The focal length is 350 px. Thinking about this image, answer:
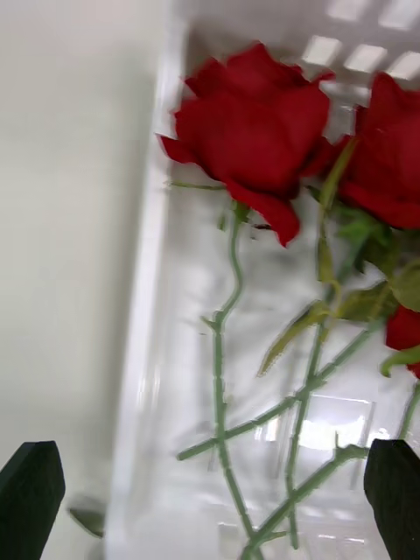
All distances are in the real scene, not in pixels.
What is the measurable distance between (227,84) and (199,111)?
1.7 cm

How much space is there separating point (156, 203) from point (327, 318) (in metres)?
0.138

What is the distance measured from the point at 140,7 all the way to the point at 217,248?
158 millimetres

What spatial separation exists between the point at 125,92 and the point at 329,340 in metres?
0.216

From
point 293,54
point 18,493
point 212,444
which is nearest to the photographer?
point 18,493

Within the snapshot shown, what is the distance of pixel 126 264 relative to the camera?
0.239m

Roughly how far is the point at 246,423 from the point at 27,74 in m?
0.279

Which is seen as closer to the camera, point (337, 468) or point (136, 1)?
point (136, 1)

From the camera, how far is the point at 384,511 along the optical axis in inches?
3.70

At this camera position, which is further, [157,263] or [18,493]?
[157,263]

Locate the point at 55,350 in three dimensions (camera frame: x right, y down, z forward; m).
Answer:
(-0.109, 0.050, 0.249)

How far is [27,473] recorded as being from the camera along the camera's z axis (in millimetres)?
82

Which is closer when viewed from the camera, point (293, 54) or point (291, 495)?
point (293, 54)

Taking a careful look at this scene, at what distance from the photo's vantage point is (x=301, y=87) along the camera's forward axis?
0.163 m

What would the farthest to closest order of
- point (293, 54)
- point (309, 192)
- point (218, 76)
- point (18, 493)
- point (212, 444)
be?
point (212, 444) → point (309, 192) → point (293, 54) → point (218, 76) → point (18, 493)

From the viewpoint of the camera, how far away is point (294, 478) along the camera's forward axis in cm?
26.0

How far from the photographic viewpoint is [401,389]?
0.815 feet

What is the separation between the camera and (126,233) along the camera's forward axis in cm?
23.5

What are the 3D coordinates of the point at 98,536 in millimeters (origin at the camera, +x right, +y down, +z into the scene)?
(-86, 206, 274)

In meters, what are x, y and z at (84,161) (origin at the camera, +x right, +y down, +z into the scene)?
(-0.080, -0.080, 0.227)

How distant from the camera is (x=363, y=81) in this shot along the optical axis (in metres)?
0.206

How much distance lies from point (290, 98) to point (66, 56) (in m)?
0.153

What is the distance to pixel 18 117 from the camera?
0.222 metres
